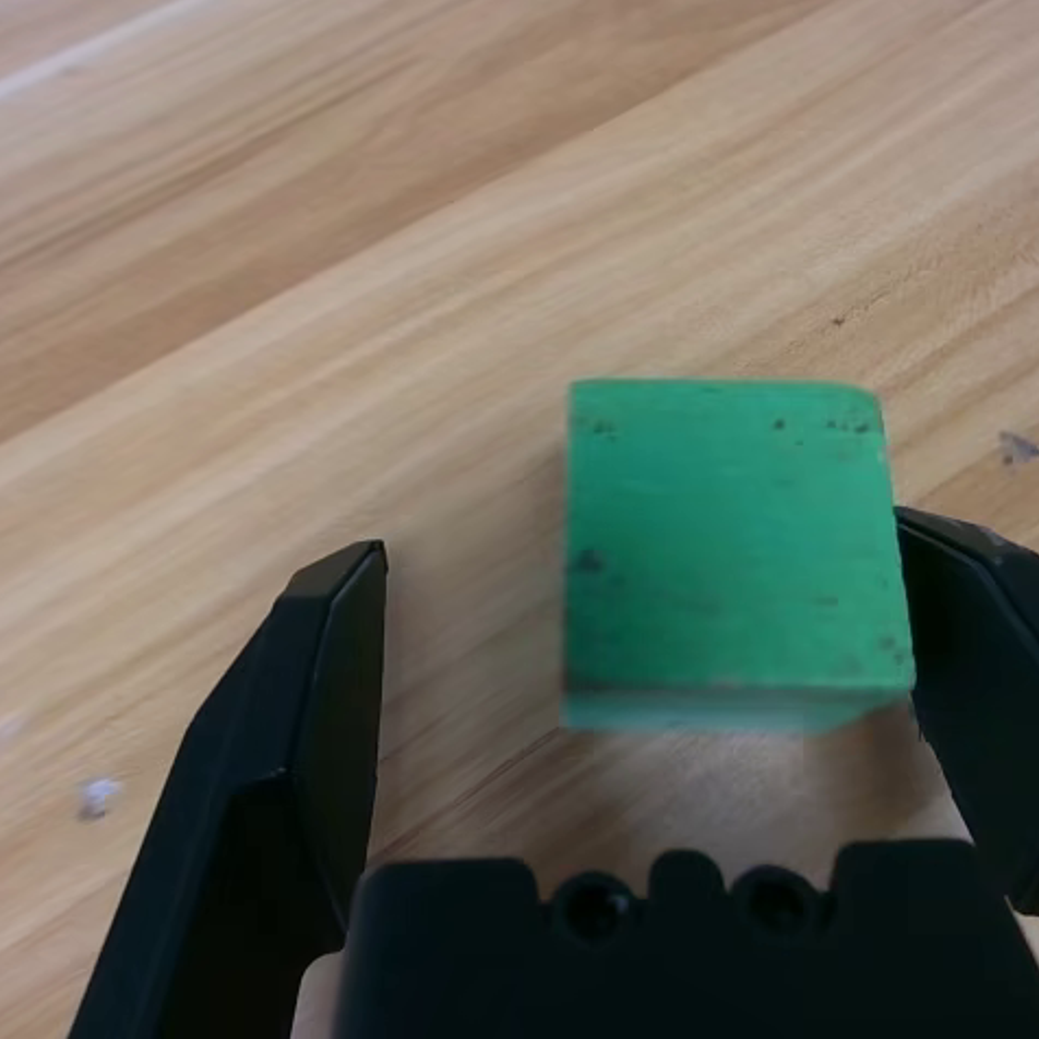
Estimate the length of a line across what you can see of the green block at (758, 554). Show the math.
Physical size ≈ 4.0 cm
Edges: (568, 552), (898, 557)
Apparent size = √((898 - 568)² + (557 - 552)²) = 330 px
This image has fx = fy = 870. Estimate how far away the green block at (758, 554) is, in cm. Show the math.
Depth = focal length · physical size / apparent size = 870 · 4.0 / 330 = 10.5 cm
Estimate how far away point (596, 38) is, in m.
0.191
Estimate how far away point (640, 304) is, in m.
0.163
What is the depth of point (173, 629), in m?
0.139
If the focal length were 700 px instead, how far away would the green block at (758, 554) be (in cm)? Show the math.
Depth = focal length · physical size / apparent size = 700 · 4.0 / 330 = 8.5 cm
